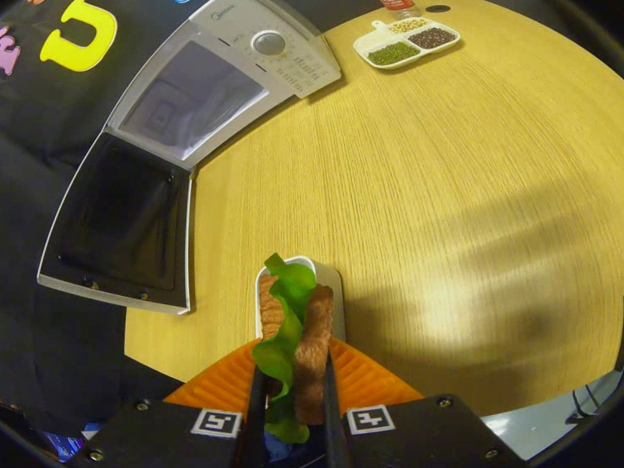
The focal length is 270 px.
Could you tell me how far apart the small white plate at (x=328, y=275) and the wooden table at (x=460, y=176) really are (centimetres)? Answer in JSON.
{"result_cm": 14.2}

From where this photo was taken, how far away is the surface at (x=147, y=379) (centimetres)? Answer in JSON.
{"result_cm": 69.9}

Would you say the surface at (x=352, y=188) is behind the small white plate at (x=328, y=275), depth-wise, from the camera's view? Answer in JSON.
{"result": true}

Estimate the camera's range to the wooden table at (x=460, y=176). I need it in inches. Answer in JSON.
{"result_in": 7.4}

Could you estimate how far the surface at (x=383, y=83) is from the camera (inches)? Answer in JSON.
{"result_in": 10.8}

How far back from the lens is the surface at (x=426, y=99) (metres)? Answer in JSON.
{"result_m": 0.230}

